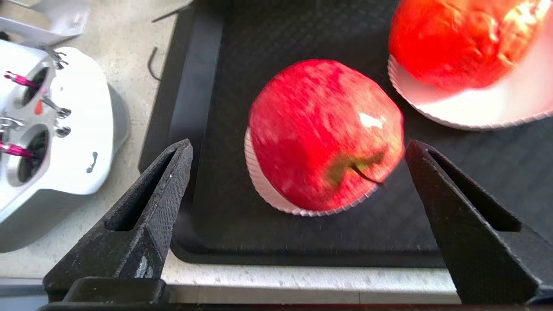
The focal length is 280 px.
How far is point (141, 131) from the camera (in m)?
0.289
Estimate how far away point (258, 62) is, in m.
0.263
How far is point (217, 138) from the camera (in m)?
0.244
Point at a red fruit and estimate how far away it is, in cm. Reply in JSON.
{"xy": [325, 124], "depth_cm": 12.5}
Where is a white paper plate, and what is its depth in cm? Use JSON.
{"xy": [511, 104], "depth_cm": 16.8}
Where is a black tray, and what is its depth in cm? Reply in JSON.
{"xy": [240, 39], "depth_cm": 28.4}
